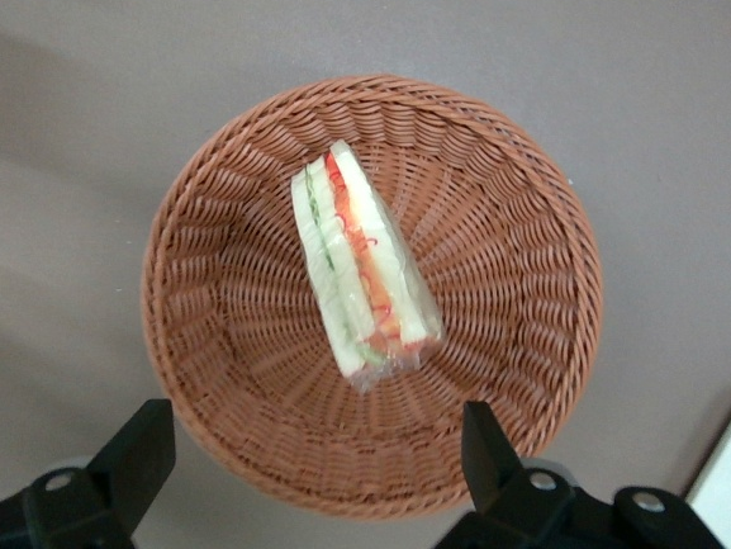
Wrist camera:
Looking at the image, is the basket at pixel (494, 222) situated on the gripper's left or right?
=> Looks like right.
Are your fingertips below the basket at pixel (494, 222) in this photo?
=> Yes.
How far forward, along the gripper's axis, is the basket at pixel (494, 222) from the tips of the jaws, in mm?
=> Close to 183mm.
